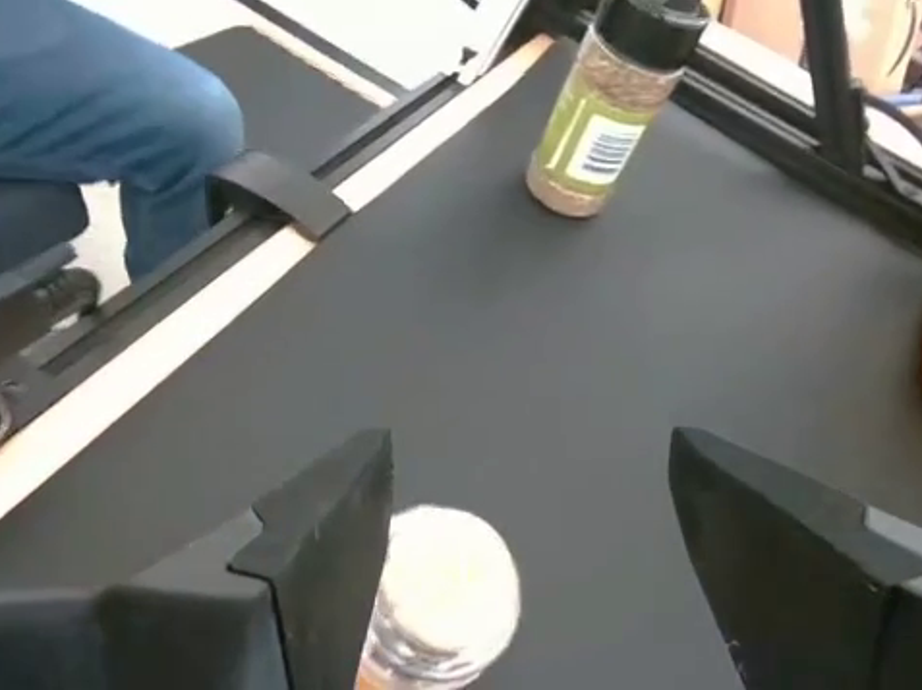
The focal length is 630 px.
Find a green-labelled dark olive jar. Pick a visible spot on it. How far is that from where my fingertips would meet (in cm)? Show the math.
Where the fingertips would meet: pixel (532, 450), depth ~ 10.9 cm
Green-labelled dark olive jar: pixel (602, 113), depth ~ 27.4 cm
Forward = object depth - fingertip depth = 27.4 - 10.9 = 16.5 cm
Right of the fingertips ~ 4.7 cm
Down from the fingertips ~ -12.0 cm
Distance = sqrt(forward**2 + right**2 + down**2) = sqrt(16.5**2 + 4.7**2 + (-12.0)**2) = 20.9 cm
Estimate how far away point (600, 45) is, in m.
0.260
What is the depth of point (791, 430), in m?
0.280
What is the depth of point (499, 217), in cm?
30.5
